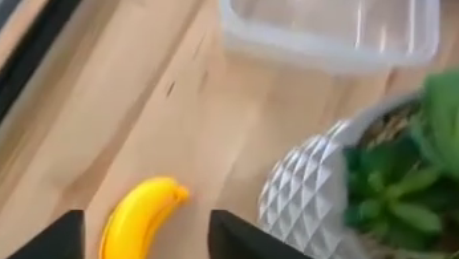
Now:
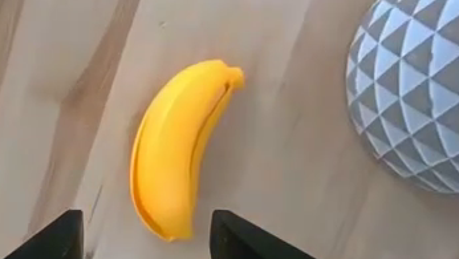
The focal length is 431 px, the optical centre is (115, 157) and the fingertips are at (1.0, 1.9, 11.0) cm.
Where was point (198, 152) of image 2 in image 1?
[149, 238]
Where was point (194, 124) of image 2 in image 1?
[148, 215]
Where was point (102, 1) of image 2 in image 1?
[104, 131]
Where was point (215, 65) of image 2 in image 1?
[169, 180]
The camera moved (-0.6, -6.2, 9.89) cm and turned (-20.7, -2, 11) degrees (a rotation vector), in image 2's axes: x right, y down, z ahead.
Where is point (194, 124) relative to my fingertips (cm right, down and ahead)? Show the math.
Match in image 1: (148, 215)
Lens distortion: small
Corrected for the turn = (148, 215) rotated by (20.7, 2, -11) degrees = (159, 49)
Shift in y = 49 − 124 = -75 px
Pixels from centre = 49 − 157 = -108 px
Depth = (focal length × move down − pixels from centre × move ahead) ÷ shift = (431 × (-6.2) − (-108) × 9.89) ÷ (-75) = (-2672.2 − (-1068.12)) ÷ (-75) = -1604.08 ÷ (-75) = 21.4 cm
Right of the camera = (x − centre x) × depth ÷ focal length = (194 − 115) × 21.4 ÷ 431 = 3.9 cm
Down from the camera = (y − centre y) × depth ÷ focal length = (124 − 157) × 21.4 ÷ 431 = -1.6 cm
Offset = (right, down, depth) − fingertips = (3.9, -1.6, 21.4) − (1.0, 1.9, 11.0) = (2.9, -3.5, 10.4) cm
Would the fingertips close on that exact spot? no
